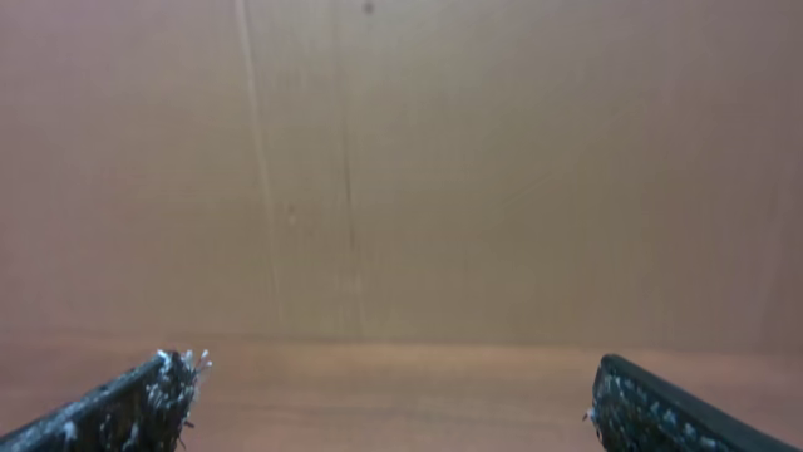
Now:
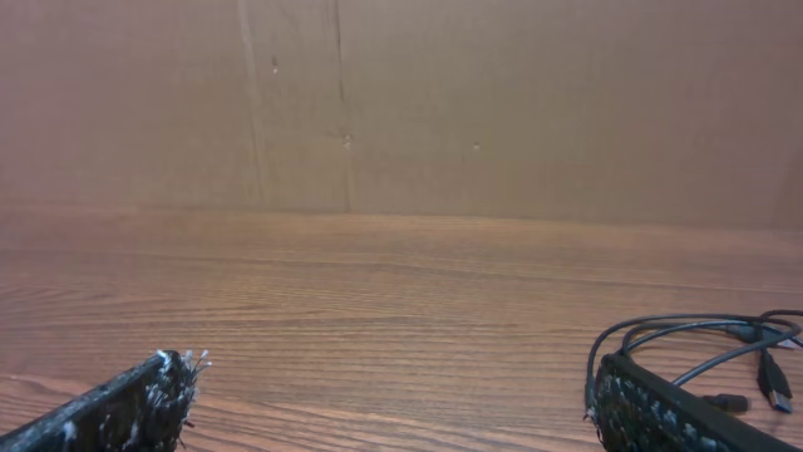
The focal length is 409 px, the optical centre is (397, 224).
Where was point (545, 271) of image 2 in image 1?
[547, 415]
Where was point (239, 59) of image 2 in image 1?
[258, 209]
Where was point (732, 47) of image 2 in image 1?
[698, 198]
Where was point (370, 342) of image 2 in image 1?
out of view
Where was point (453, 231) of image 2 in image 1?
[459, 364]
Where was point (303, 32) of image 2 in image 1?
[316, 187]
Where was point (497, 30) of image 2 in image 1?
[489, 186]
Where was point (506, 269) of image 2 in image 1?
[510, 413]
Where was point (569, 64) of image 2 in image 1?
[555, 212]
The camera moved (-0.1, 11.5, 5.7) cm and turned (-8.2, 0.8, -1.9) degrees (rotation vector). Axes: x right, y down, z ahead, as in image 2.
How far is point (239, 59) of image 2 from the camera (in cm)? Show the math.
Match in image 1: (258, 209)
Lens distortion: small
With the camera's turn undone = (258, 209) rotated by (8.2, -0.8, 1.9) degrees = (251, 145)
Shift in y = 145 - 59 = 86 px
Pixels from centre = 145 - 224 = -79 px
Depth = (focal length * move down - pixels from centre * move ahead) / shift = (409 * 11.5 - (-79) * 5.7) / 86 = (4703.5 - (-450.3)) / 86 = 5153.8 / 86 = 59.9 cm
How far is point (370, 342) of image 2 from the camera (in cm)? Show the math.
Match in image 1: out of view, so can't triangulate
Depth ~ 38.1 cm
